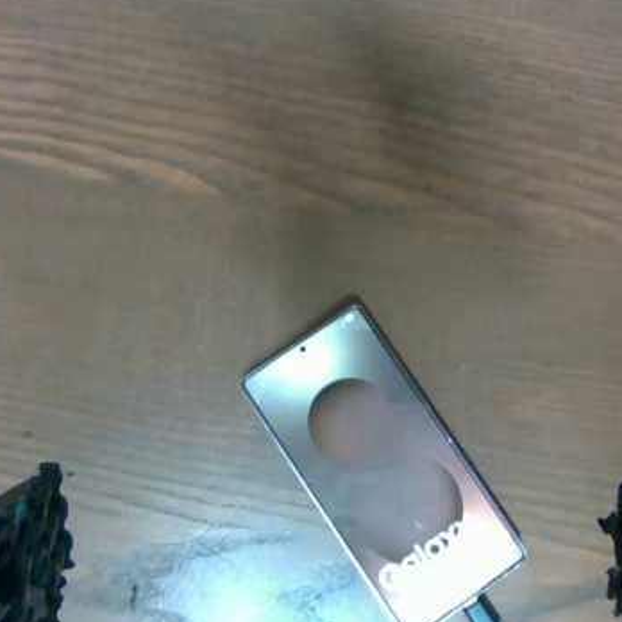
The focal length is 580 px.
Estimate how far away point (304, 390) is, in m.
0.311
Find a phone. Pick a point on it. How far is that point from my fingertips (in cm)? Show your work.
Where the fingertips would meet: at (349, 515), depth ≈ 9.5 cm
Phone: at (415, 515), depth ≈ 30.5 cm
Forward = object depth - fingertip depth = 30.5 - 9.5 = 21.0 cm
Right of the fingertips ≈ 3.3 cm
Down from the fingertips ≈ 7.4 cm
Distance = √(forward² + right² + down²) = √(21.0² + 3.3² + 7.4²) = 22.5 cm
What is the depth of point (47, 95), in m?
0.336
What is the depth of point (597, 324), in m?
0.337
